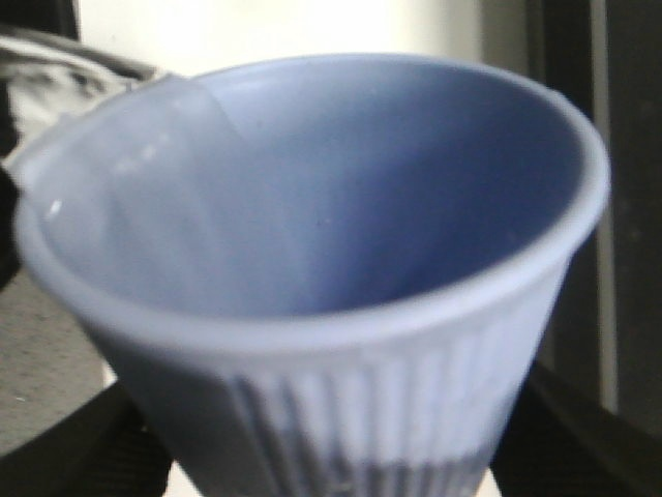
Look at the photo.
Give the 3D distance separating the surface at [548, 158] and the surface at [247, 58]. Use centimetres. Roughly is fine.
28 centimetres

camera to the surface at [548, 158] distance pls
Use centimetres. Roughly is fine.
8 centimetres

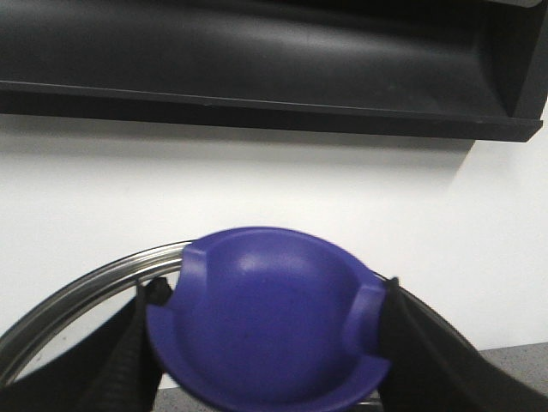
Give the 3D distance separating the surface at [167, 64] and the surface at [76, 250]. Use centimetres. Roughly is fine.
20 centimetres

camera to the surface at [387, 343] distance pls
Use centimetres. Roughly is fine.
10 centimetres

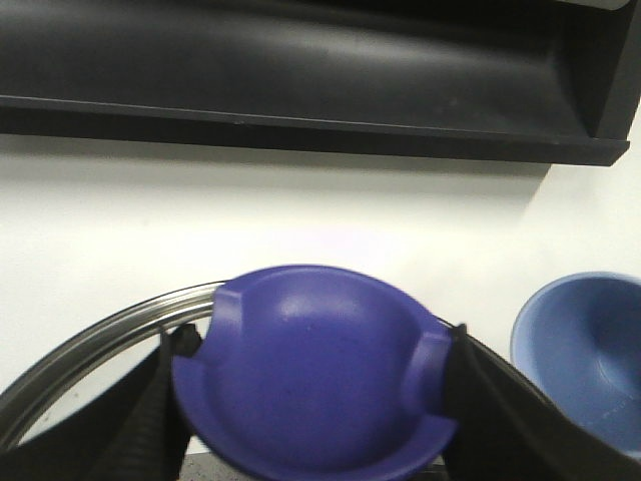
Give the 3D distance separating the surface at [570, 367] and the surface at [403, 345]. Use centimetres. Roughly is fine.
20 centimetres

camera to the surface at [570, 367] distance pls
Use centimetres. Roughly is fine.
27 centimetres

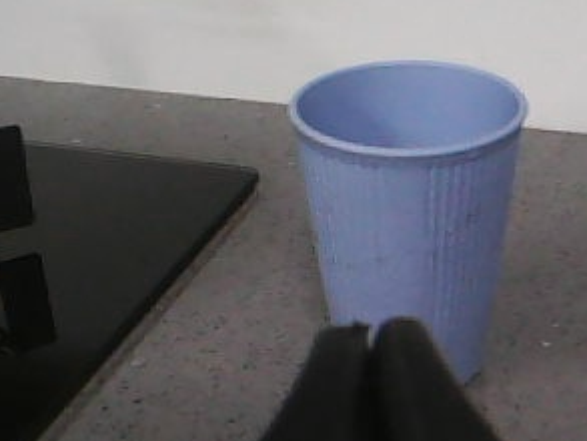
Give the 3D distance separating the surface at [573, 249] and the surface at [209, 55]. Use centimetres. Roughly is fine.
26 centimetres

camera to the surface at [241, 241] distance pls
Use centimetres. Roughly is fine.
48 centimetres

